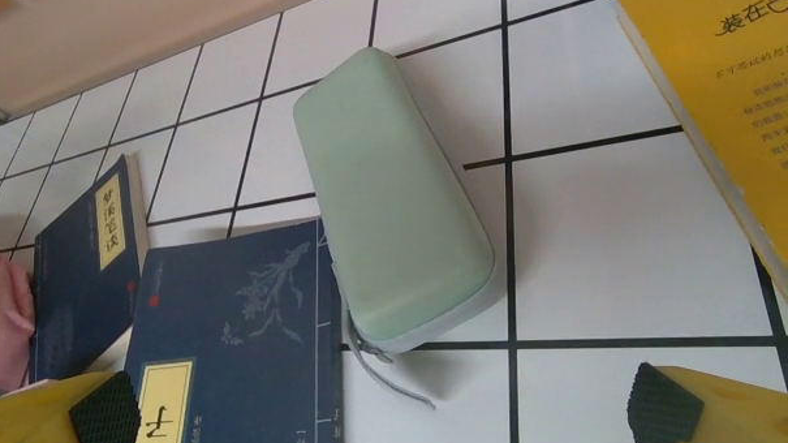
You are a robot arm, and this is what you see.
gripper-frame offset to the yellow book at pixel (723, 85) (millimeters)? 154 millimeters to the right / 20 millimeters up / 159 millimeters forward.
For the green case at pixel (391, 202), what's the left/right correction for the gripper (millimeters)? 7 millimeters to the right.
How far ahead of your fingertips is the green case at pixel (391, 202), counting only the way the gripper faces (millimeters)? 156 millimeters.
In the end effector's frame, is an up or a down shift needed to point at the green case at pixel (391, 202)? Down.
